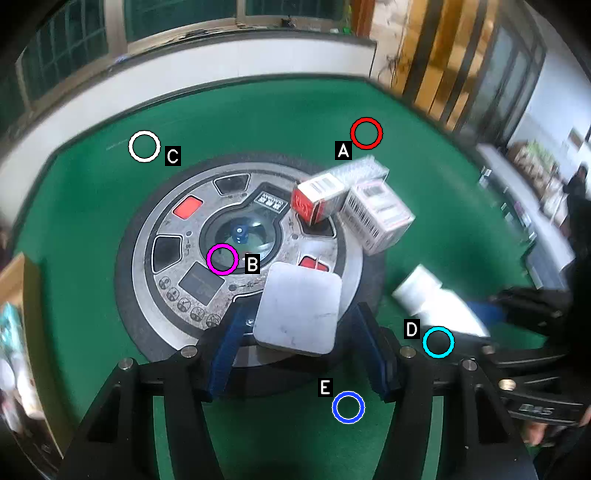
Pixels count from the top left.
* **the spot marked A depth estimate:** 28.6 cm
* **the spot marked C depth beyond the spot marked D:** 13.0 cm
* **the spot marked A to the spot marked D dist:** 28.4 cm
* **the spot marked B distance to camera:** 16.5 cm
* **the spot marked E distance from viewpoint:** 11.8 cm
